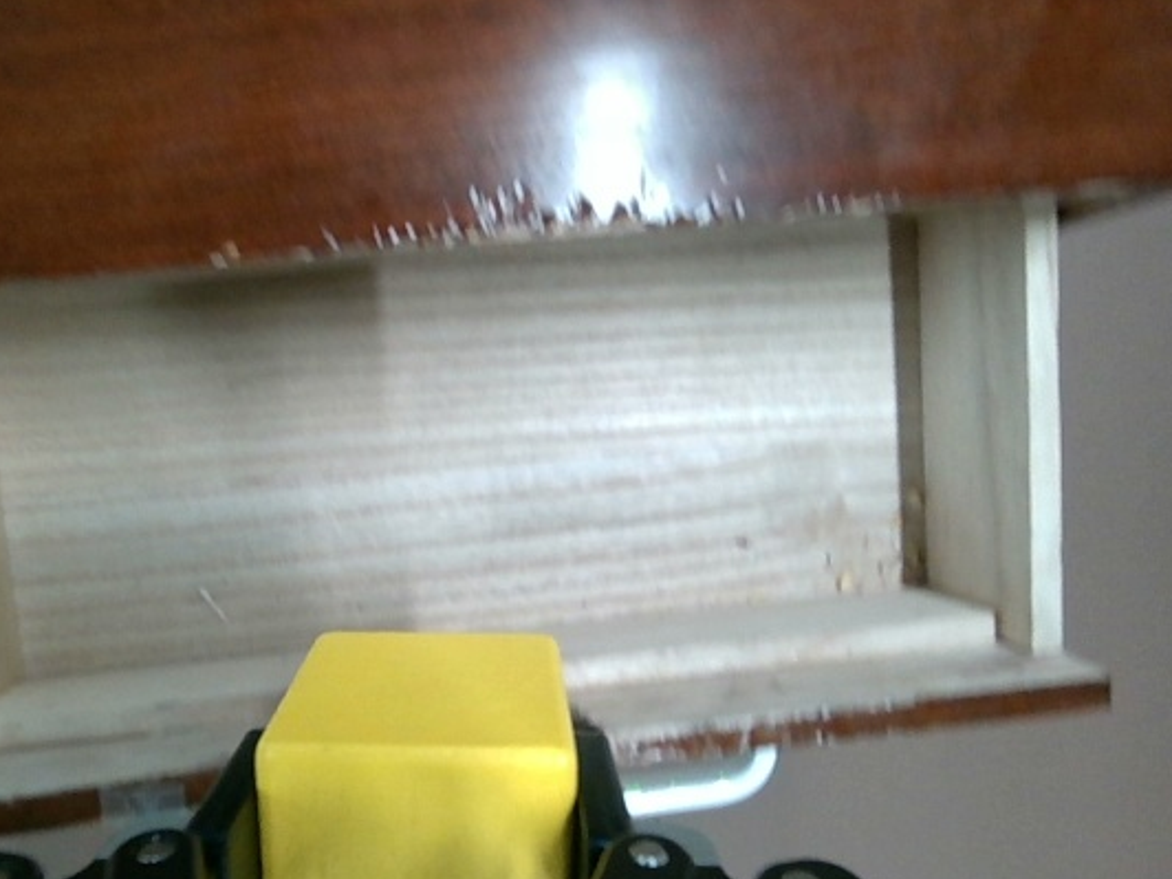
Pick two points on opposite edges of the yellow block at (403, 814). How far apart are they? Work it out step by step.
True size ~ 4.8 cm
Opposite edges: (261, 814), (569, 814)
Size in pixels = 569 - 261 = 308 px
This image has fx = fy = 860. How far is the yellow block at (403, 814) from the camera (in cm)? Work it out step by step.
Distance from the camera = focal length * true size / size in pixels = 860 * 4.8 / 308 = 13.4 cm
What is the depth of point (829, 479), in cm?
29.6
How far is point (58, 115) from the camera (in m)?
0.19
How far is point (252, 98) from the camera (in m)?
0.19
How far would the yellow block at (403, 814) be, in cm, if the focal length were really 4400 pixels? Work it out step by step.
Distance from the camera = focal length * true size / size in pixels = 4400 * 4.8 / 308 = 68.6 cm
